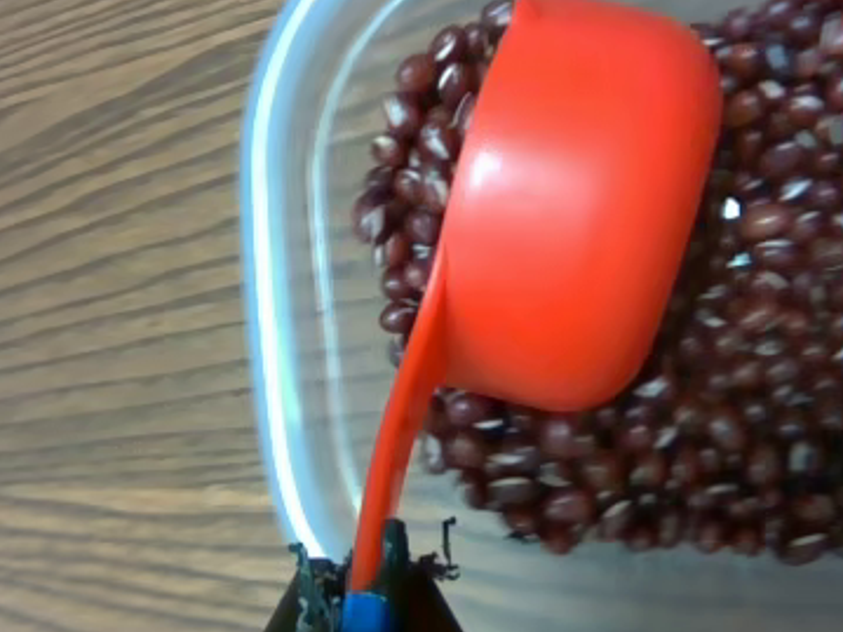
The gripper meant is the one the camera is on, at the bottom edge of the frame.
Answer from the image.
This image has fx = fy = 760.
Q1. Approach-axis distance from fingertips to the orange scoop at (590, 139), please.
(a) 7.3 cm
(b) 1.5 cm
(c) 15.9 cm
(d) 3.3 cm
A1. d

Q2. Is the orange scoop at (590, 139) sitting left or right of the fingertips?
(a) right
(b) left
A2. a

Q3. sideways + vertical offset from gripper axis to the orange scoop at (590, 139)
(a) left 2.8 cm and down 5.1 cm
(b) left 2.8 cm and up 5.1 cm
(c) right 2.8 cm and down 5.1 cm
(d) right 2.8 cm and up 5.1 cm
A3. d

